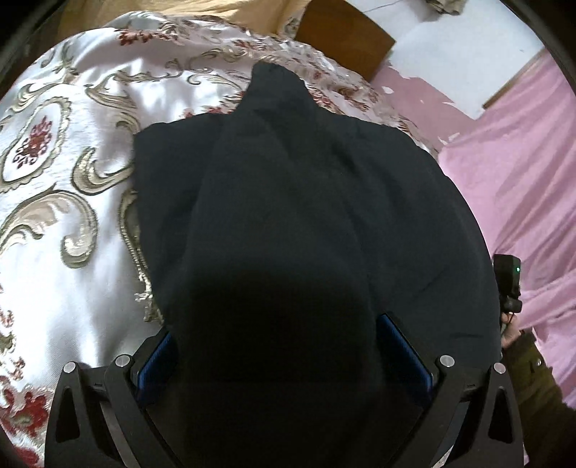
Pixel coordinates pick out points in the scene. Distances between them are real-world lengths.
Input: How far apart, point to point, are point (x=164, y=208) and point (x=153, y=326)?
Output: Around 2.1 inches.
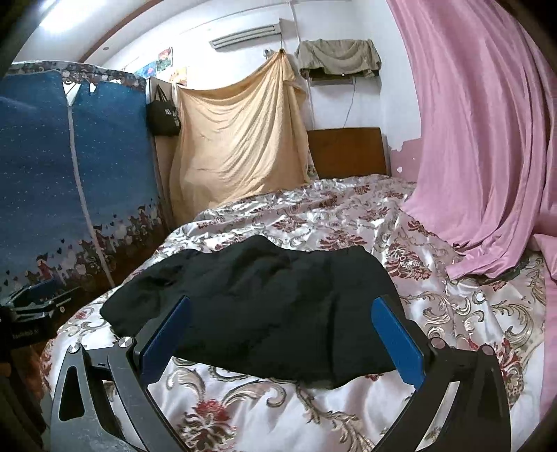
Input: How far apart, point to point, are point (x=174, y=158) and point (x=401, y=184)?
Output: Around 70.5 inches.
